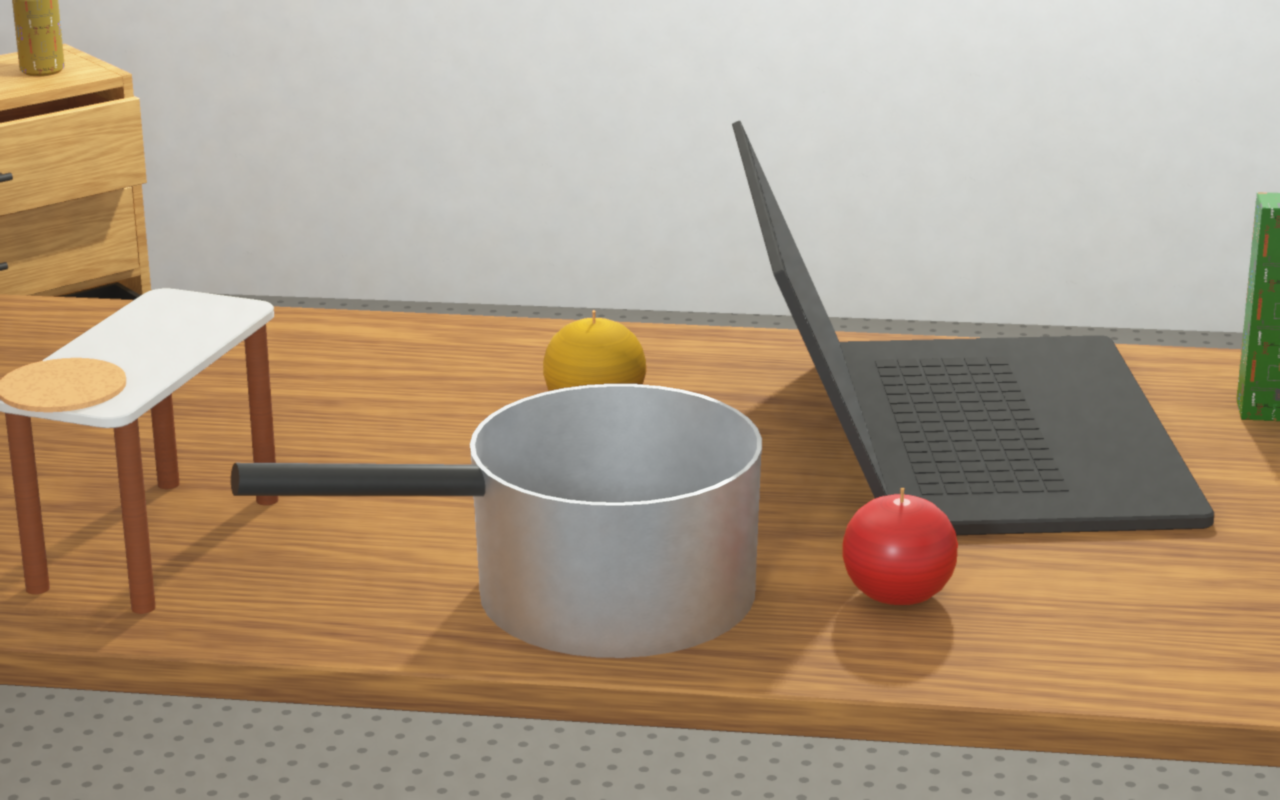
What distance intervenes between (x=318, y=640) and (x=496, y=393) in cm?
43.4

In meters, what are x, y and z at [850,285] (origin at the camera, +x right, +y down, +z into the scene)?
(0.387, -0.210, 4.560)

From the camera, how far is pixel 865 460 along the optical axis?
179.4 cm

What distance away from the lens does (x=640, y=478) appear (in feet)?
5.96

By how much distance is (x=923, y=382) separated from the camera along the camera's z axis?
2055mm

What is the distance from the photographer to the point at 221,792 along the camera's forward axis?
122.55 inches

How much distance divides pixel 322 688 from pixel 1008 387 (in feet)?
2.22

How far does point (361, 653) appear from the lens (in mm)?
1667

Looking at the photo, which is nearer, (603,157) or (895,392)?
(895,392)

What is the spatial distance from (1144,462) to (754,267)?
8.789 ft

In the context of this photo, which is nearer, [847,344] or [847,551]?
[847,551]

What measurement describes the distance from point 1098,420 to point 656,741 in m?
1.35

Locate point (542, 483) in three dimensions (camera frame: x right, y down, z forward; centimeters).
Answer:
(-7.1, 6.1, 180.1)

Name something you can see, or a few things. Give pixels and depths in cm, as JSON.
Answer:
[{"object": "coaster", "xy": [62, 384], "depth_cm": 169.0}]

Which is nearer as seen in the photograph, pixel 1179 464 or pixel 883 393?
pixel 1179 464

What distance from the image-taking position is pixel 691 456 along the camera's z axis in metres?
1.79

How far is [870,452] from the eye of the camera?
1845mm

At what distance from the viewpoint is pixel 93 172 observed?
11.263 ft
